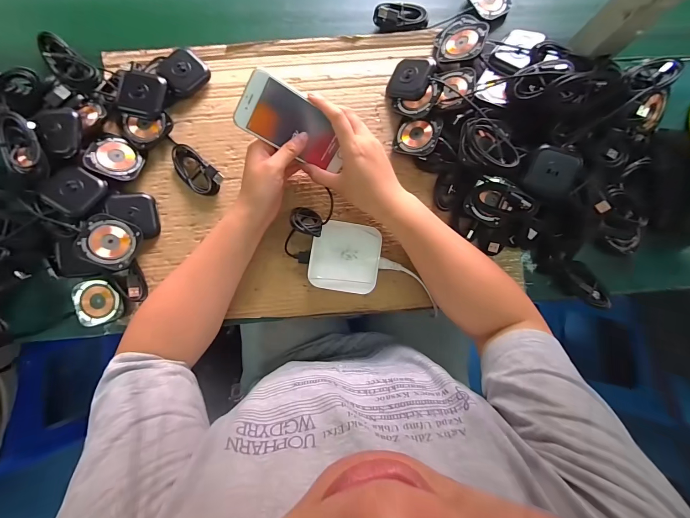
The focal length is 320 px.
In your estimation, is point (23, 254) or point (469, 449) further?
point (23, 254)

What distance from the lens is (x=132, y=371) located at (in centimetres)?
34.6

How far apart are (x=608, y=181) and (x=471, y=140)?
19.8cm

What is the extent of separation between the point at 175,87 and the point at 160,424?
1.331 feet

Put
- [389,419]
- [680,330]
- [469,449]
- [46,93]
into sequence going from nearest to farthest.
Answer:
[469,449], [389,419], [46,93], [680,330]

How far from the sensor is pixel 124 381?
1.109 ft

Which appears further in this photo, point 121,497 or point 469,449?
point 469,449

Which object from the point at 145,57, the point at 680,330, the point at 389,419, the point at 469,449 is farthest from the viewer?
the point at 680,330

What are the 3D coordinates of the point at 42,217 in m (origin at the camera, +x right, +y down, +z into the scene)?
(-0.359, -0.049, 0.384)

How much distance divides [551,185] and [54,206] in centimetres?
60.4

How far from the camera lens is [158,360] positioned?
0.364 m

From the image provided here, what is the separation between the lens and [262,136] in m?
0.374

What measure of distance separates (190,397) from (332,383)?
0.506ft

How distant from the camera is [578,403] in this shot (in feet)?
0.962

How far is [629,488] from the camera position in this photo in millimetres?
215

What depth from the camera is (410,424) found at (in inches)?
12.17

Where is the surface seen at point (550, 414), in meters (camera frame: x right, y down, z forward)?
(0.181, 0.137, 0.285)

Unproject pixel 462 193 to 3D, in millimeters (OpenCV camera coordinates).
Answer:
(159, -88, 435)

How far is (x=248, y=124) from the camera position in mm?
363

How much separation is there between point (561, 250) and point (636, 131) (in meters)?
0.194

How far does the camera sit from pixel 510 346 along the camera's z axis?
357 mm

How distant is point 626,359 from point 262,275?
109.3 cm

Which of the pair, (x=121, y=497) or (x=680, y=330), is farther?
(x=680, y=330)
